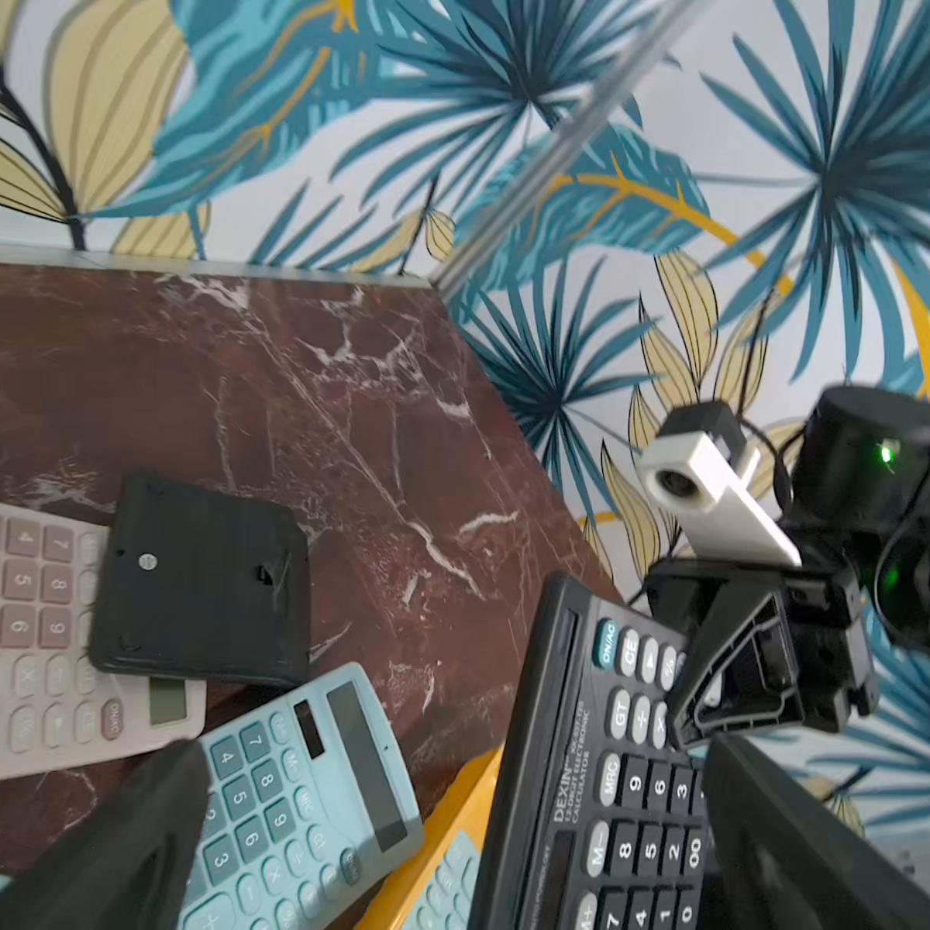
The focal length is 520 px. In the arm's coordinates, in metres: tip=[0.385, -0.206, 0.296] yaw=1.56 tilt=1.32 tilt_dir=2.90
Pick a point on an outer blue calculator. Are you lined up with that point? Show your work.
Outer blue calculator: pixel (313, 828)
Going straight down, the gripper lands at: (51, 901)
Gap right in the image ≈ 0.117 m
Gap up in the image ≈ 0.039 m
Image right, in the arm's axes = (cos(yaw), sin(yaw)) = (cos(1.56), sin(1.56)) = (0.011, 1.000)
Image up, in the arm's axes = (-sin(yaw), cos(yaw)) = (-1.000, 0.011)
Move = gap right × image right + gap up × image up = 0.117 × (0.011, 1.000) + 0.039 × (-1.000, 0.011) = (-0.038, 0.117) m
Target = tip + move = (0.385, -0.206) + (-0.038, 0.117) = (0.347, -0.089) m
Length of the move = √((-0.038)² + 0.117²) = 0.123 m
Lined up (within 0.02 m)? 0.123 ≥ 0.02, so no
